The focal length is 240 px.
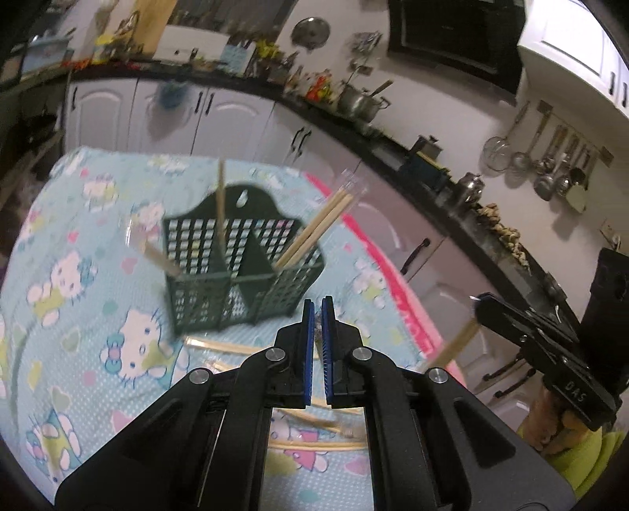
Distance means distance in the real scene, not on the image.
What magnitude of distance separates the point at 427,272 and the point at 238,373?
62.1 centimetres

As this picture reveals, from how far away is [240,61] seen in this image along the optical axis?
4.245 feet

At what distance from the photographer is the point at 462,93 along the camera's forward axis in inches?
34.36

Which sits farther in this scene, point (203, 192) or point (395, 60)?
point (395, 60)

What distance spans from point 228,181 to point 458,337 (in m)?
0.55

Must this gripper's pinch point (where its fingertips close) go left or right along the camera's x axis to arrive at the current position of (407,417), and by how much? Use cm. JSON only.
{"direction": "right", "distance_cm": 2.4}

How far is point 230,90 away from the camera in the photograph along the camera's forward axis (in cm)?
104.9

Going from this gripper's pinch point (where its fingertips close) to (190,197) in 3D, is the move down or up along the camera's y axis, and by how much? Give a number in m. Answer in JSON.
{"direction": "up", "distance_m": 0.140}

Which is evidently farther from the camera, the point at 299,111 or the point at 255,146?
the point at 255,146

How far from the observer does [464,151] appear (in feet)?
3.06

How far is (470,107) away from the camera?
85.8 centimetres

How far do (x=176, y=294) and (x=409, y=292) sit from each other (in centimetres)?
47.5

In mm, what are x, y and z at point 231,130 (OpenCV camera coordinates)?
(-480, -695, 1222)

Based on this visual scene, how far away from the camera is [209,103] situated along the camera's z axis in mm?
1043

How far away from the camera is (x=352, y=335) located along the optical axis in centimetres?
9.0

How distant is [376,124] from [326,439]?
1.56 m

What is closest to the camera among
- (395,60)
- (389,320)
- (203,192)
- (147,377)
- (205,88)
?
(147,377)

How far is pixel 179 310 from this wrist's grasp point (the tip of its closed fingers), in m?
0.16

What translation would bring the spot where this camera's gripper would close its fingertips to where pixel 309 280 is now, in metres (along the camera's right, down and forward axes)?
(-0.006, 0.002, 0.166)

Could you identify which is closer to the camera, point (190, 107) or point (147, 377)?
point (147, 377)

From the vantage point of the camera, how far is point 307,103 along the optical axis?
44.14 inches

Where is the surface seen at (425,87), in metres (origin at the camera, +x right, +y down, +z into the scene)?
(0.630, -0.919, 1.035)

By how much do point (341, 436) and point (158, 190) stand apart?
0.52 meters

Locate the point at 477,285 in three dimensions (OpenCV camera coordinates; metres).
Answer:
(0.388, 0.083, 0.481)

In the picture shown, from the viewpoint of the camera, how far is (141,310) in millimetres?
236

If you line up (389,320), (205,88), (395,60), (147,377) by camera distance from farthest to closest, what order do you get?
(395,60) > (205,88) > (389,320) > (147,377)

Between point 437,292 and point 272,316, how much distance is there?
45.2 cm
